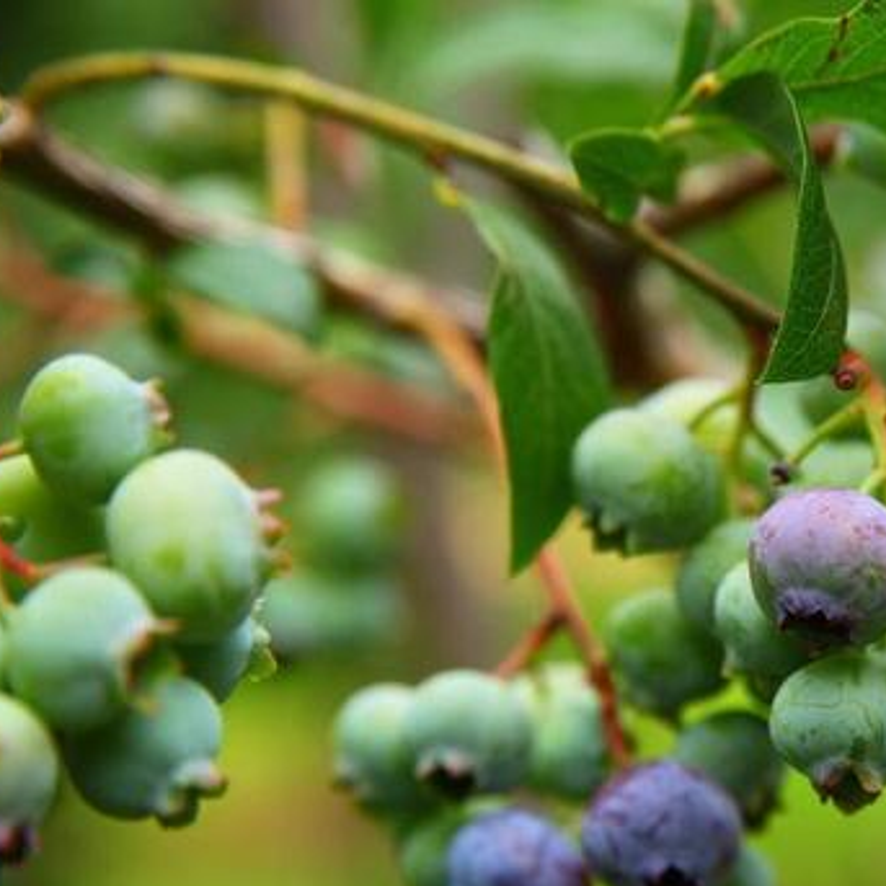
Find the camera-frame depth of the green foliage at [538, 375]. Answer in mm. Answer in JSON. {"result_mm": 249}
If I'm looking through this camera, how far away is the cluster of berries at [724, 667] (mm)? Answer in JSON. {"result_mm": 232}
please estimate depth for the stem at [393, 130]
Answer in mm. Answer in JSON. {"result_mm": 262}
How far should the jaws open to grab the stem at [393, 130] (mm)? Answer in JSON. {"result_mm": 3}
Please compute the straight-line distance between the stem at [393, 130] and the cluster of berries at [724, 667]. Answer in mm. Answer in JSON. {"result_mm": 61}
